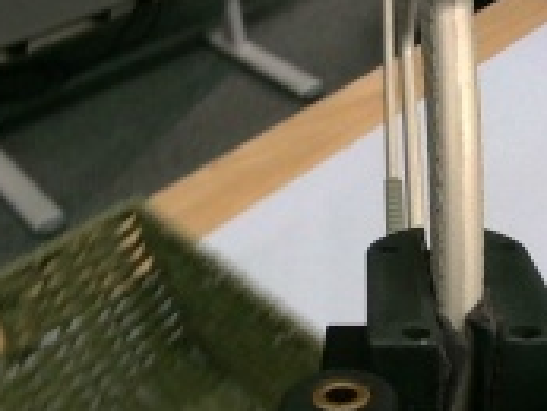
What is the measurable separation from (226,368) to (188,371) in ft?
0.10

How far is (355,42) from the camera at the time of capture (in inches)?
83.37

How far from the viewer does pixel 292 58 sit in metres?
2.08

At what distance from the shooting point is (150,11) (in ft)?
7.94

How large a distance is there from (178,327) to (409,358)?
1.132ft

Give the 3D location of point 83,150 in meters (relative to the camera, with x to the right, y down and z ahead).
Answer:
(-0.464, -0.133, 1.822)

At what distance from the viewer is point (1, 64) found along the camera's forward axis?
2209 mm

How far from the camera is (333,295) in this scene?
1.491 ft

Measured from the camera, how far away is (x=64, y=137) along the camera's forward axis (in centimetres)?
187.8

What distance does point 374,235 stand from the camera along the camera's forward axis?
0.50 meters

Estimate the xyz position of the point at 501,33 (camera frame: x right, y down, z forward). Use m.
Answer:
(0.248, -0.188, 0.736)

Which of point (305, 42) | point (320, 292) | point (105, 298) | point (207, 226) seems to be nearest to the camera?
point (105, 298)

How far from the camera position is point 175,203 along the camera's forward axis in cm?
57.8

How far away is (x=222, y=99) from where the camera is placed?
192.6cm

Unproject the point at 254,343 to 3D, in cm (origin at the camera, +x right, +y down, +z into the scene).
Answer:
(-0.9, 6.6, 33.2)

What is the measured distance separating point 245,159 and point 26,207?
44.58 inches

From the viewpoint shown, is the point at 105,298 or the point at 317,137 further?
the point at 317,137

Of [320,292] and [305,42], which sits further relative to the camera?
[305,42]

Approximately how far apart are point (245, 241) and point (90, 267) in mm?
164

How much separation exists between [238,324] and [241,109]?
5.158 ft

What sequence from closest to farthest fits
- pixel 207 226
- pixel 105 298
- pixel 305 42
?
pixel 105 298
pixel 207 226
pixel 305 42

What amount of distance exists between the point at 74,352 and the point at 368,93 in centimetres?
40.6
